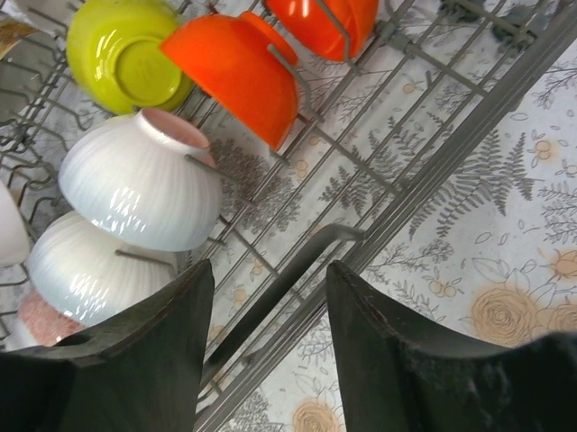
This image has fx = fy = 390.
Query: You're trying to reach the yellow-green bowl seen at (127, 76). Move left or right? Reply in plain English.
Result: Relative to the gripper, the yellow-green bowl seen at (127, 76) is on the left.
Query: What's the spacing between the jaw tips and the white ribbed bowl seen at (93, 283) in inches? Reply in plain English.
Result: The white ribbed bowl seen at (93, 283) lies roughly 7.0 inches from the fingertips.
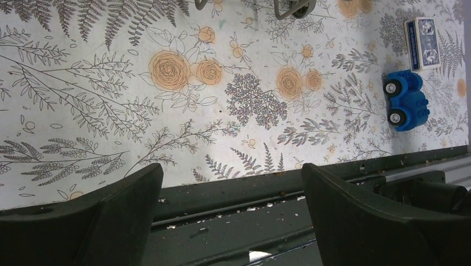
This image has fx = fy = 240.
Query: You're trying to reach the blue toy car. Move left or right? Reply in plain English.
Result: Relative to the gripper, the blue toy car is on the right.
